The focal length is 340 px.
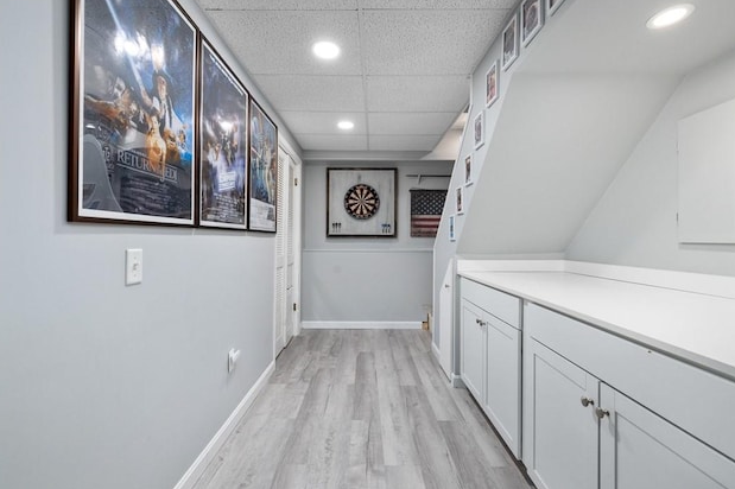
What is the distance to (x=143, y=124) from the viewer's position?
1125 mm

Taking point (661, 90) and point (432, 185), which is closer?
point (661, 90)

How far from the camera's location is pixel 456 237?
2.47m

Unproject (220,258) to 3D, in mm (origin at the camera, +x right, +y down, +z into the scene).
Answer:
(-783, 72, 1805)

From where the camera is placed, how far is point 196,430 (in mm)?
1572

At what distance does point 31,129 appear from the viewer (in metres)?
0.78

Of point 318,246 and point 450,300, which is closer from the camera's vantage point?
point 450,300

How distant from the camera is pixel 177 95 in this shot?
52.8 inches

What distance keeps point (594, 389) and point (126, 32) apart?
72.5 inches

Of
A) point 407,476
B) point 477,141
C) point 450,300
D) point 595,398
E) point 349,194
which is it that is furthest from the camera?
point 349,194

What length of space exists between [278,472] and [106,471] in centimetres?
78

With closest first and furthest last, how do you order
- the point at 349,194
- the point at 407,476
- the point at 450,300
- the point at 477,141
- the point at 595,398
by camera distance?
1. the point at 595,398
2. the point at 407,476
3. the point at 477,141
4. the point at 450,300
5. the point at 349,194

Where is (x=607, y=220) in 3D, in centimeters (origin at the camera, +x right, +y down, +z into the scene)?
(146, -15, 205)

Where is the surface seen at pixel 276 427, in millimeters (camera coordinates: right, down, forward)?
(-534, 1069, 1985)

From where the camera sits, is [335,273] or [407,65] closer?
[407,65]

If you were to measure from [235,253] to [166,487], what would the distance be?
1126mm

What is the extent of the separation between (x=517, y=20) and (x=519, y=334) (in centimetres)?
142

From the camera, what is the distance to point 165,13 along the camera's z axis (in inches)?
49.7

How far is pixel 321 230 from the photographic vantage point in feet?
14.2

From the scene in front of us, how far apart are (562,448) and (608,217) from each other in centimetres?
142

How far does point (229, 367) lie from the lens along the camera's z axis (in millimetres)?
1932

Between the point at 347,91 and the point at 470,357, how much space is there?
80.3 inches

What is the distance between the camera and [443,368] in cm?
285
